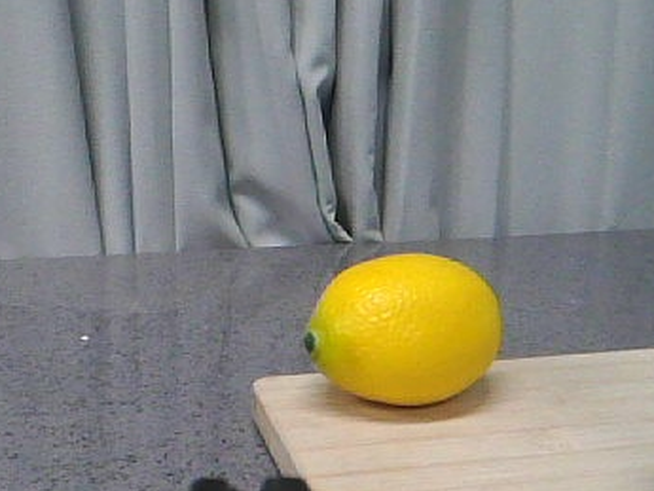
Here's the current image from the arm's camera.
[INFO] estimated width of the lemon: 8.2 centimetres.
